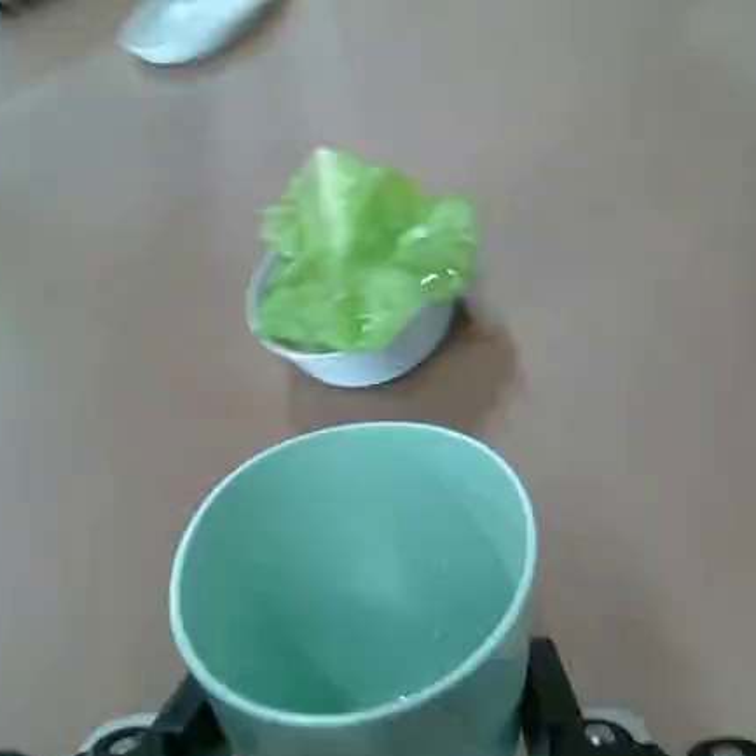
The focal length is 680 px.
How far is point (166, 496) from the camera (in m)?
0.384
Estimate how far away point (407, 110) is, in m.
0.520
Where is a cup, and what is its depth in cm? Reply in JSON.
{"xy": [348, 597], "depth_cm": 16.7}
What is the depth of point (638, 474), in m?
0.304
